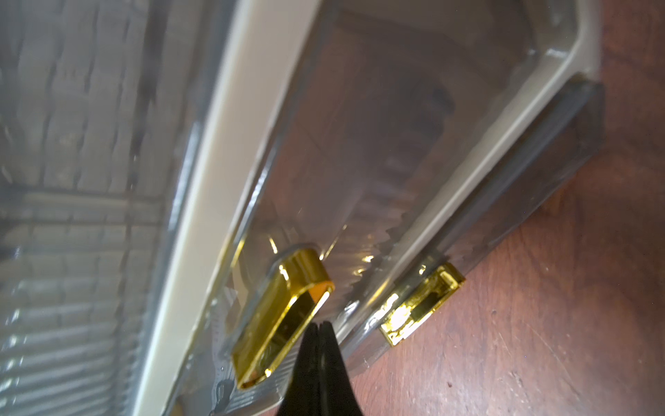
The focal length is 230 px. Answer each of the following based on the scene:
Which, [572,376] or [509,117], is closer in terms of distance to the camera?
[509,117]

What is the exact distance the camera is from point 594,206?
10.9 centimetres

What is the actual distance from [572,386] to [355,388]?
0.15 meters

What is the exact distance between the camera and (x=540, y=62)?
6.6cm

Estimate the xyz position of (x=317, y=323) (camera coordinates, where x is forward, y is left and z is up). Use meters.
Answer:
(0.096, 0.002, -0.046)

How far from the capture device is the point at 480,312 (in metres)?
0.14

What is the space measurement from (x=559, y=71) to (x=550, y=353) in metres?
0.12

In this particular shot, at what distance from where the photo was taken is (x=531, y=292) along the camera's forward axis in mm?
123

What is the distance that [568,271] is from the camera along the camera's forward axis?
11.3cm

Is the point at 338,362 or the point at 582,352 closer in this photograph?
the point at 338,362

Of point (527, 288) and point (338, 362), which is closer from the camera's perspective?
point (338, 362)

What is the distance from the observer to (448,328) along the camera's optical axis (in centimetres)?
15.1

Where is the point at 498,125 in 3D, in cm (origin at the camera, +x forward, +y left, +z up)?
(7.7, -5.8, 2.4)

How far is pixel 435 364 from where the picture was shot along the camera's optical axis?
0.15m

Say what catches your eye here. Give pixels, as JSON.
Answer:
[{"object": "gold drawer handle", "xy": [284, 313]}]

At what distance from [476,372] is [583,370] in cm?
4.7

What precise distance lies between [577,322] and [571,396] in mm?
32

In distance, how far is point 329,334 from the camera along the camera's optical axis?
0.08 meters
